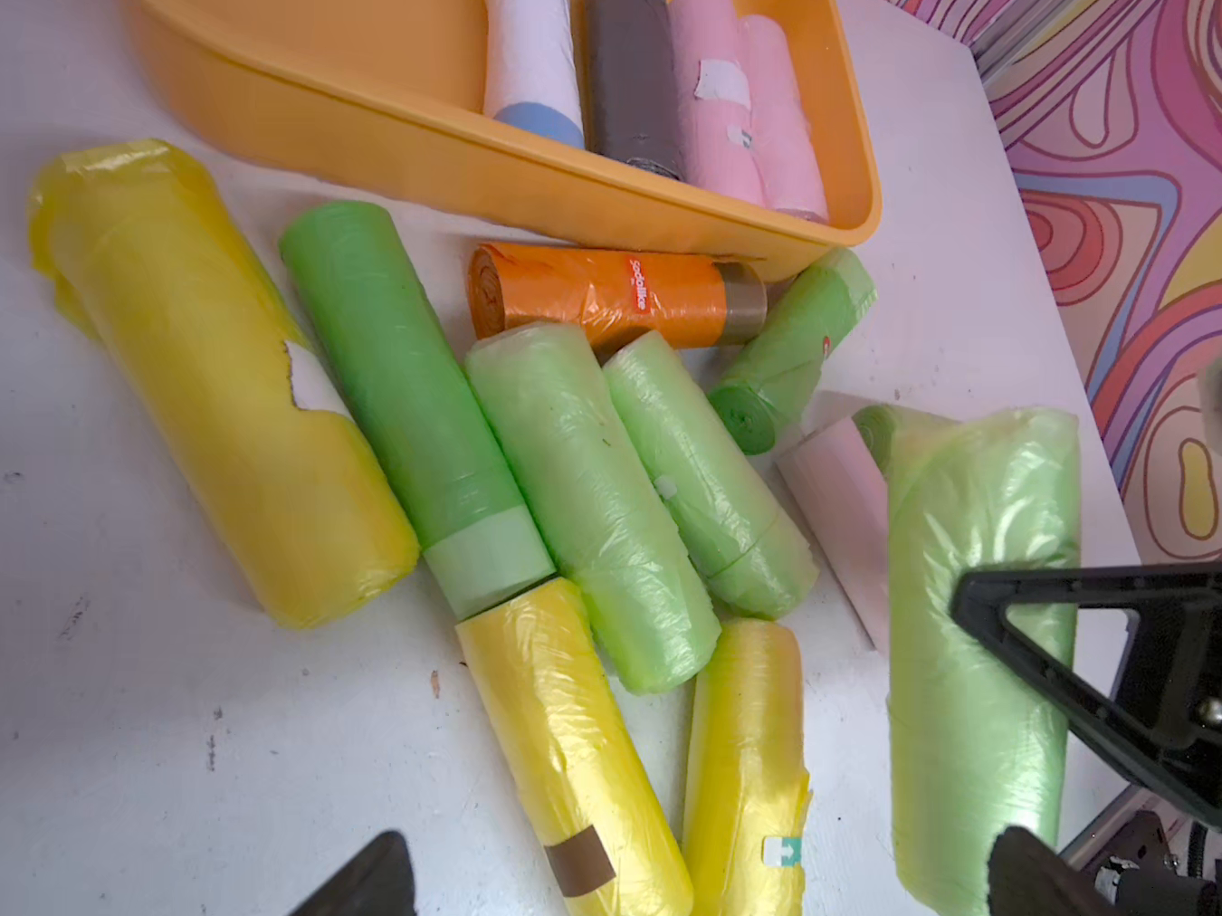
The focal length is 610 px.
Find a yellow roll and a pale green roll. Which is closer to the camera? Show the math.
Yellow roll: at (586, 793), depth ≈ 21.5 cm
Pale green roll: at (749, 548), depth ≈ 27.7 cm
Depths: 21.5 < 27.7
Closer to the camera: yellow roll
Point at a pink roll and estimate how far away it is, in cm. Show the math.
Location: (712, 84)
Edge pixels: (679, 103), (750, 94)
Span in pixels = √((750 − 679)² + (103 − 94)²) = 72 px
Real span ≈ 4.0 cm
Depth = focal length × real span ÷ span in pixels = 610 × 4.0 ÷ 72 = 33.9 cm
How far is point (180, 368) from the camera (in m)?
0.178
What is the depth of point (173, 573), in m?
0.197
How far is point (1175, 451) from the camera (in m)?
0.618
